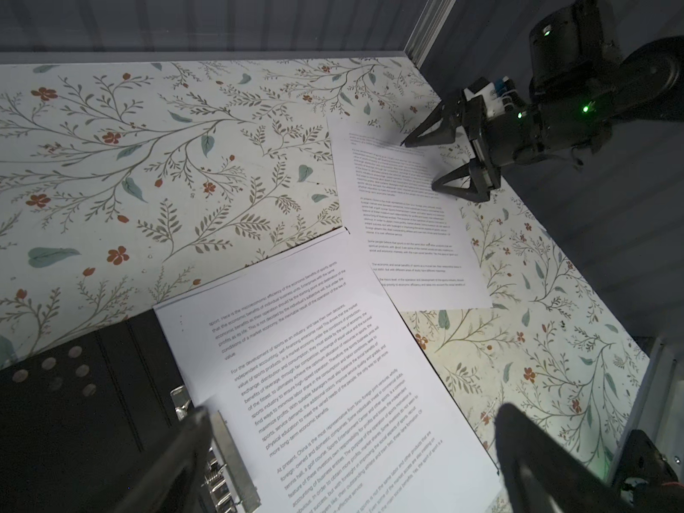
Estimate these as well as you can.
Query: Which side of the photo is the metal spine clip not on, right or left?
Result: right
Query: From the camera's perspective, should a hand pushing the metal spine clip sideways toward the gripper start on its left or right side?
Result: left
